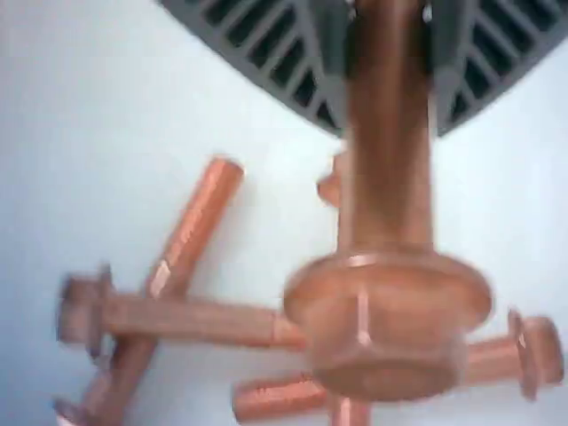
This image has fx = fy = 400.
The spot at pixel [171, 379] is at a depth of 10 inches.
